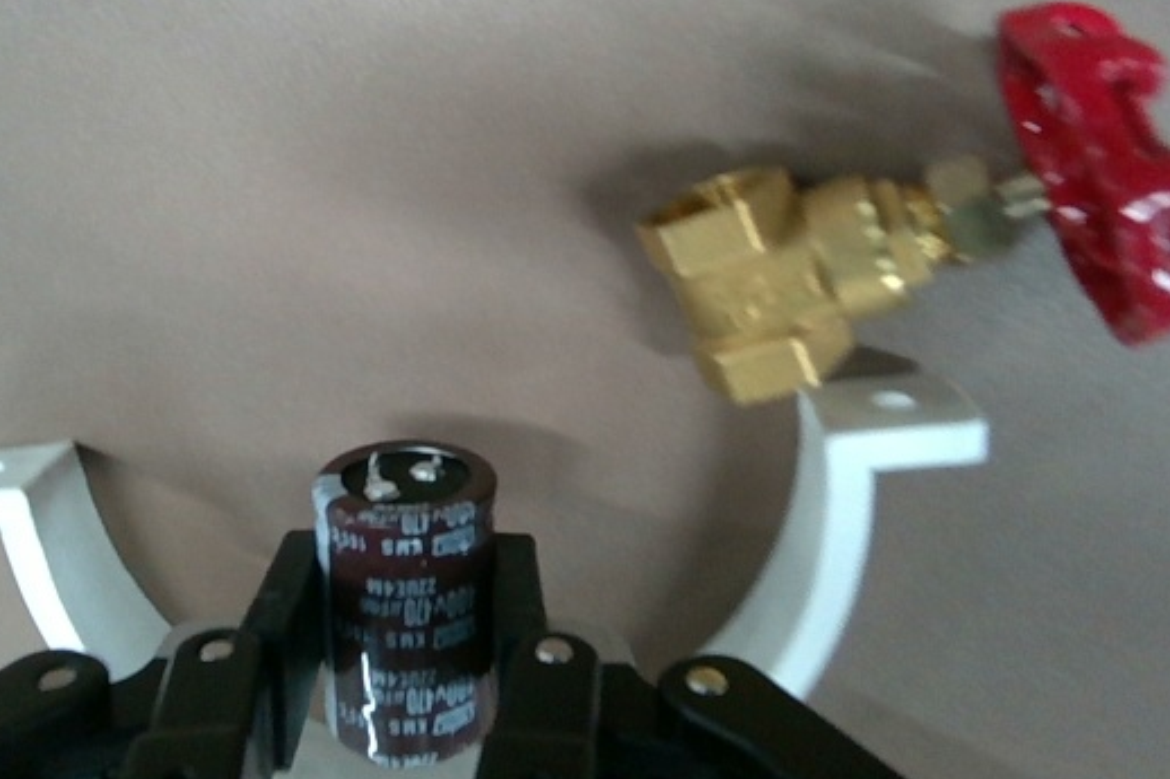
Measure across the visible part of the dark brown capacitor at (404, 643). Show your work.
Physical size ~ 5.3 cm
Opposite edges: (404, 441), (404, 766)
Apparent size = 766 - 441 = 325 px
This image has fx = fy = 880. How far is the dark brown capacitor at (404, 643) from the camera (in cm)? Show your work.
Distance from the camera = focal length * physical size / apparent size = 880 * 5.3 / 325 = 14.4 cm
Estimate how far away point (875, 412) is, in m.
0.149
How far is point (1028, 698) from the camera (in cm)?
18.0
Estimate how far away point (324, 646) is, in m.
0.150
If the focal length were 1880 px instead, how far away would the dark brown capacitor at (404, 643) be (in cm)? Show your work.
Distance from the camera = focal length * physical size / apparent size = 1880 * 5.3 / 325 = 30.7 cm
